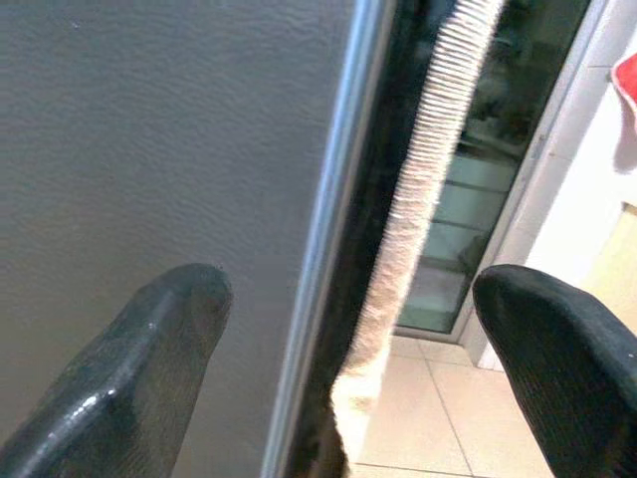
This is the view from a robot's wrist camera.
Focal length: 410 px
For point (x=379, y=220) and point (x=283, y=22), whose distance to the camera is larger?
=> point (x=379, y=220)
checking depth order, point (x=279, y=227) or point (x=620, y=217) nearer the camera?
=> point (x=279, y=227)
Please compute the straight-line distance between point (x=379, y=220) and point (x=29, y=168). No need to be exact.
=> about 12 centimetres
